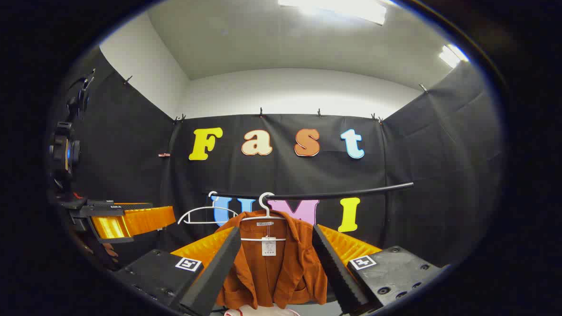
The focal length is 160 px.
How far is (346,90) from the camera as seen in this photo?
188.9 centimetres

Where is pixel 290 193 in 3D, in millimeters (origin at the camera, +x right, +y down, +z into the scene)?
(64, 274, 999)

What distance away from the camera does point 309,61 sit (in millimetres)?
1913

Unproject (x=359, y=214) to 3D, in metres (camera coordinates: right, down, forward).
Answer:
(0.561, 0.451, 0.909)

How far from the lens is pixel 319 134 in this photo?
3.898 ft

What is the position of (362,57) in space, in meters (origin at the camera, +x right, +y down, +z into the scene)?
(1.389, -1.886, 1.704)

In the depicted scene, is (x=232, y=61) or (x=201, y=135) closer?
(x=201, y=135)

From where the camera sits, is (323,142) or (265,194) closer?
(265,194)

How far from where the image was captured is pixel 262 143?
1144 millimetres

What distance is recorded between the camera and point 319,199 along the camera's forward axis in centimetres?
38.0

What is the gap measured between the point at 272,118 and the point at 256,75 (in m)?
1.317

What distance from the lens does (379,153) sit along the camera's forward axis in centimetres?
113.2

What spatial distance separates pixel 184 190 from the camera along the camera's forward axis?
0.974 meters

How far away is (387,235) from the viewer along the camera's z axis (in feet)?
2.591

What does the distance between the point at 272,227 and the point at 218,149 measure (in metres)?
0.864

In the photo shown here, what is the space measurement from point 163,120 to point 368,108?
242.1cm

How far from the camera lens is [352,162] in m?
1.093

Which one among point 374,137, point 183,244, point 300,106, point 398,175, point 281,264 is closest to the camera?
point 281,264

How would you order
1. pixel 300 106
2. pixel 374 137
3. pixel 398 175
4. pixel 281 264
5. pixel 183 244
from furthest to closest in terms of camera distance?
1. pixel 300 106
2. pixel 374 137
3. pixel 398 175
4. pixel 183 244
5. pixel 281 264

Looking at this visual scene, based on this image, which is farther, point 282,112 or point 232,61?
point 232,61

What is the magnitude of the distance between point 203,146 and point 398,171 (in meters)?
1.609

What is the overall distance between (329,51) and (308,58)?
14.36 inches

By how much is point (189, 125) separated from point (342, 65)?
248.3cm
